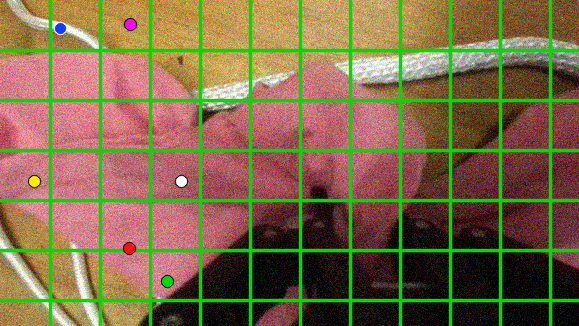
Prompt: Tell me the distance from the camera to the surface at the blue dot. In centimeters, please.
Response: 19

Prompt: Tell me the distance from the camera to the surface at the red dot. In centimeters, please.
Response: 17

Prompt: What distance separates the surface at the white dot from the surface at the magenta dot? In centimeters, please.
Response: 10

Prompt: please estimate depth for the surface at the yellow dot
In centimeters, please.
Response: 16

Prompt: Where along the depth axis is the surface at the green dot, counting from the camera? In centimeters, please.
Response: 16

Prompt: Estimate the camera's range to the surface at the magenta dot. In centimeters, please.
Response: 19

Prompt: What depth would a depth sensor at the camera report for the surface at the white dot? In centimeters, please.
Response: 17

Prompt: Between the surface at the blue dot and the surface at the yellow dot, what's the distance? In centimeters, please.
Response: 9

